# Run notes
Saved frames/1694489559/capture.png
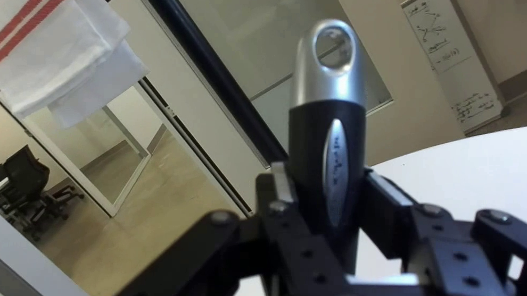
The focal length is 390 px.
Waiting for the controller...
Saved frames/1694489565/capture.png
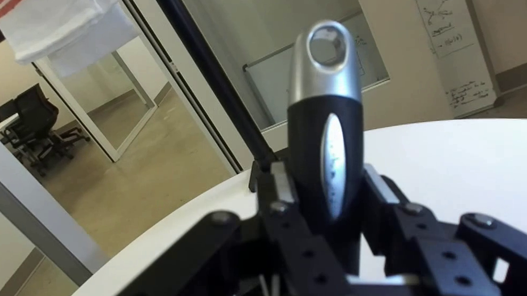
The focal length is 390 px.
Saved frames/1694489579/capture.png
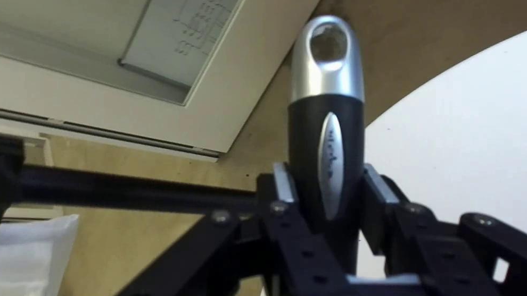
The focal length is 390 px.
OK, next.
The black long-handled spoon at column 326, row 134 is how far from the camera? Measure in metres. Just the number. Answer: 0.14
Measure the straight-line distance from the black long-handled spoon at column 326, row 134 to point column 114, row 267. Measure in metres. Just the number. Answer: 2.63
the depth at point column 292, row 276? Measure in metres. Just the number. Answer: 0.09
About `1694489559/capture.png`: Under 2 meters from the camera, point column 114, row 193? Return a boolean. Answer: false
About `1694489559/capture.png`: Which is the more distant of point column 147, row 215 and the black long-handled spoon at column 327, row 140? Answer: point column 147, row 215
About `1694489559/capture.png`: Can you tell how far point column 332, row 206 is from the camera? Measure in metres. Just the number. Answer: 0.14
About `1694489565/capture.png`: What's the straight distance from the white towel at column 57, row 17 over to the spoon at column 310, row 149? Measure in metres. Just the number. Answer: 0.47
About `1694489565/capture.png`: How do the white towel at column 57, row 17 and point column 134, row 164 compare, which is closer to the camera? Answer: white towel at column 57, row 17
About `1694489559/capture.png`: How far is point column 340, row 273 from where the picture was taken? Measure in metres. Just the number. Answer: 0.09
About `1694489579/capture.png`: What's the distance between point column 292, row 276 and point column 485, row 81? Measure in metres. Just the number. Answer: 0.40
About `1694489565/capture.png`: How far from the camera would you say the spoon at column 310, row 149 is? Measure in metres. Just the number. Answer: 0.14
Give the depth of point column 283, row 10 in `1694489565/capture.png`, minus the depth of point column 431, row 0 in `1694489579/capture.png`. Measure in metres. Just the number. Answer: 0.35
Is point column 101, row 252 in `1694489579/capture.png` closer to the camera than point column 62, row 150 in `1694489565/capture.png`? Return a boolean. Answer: true
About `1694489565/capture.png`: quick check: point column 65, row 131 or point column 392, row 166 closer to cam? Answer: point column 392, row 166
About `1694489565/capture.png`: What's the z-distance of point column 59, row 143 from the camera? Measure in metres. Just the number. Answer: 4.27
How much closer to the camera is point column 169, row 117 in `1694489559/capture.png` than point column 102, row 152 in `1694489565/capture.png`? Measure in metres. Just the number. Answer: 2.44
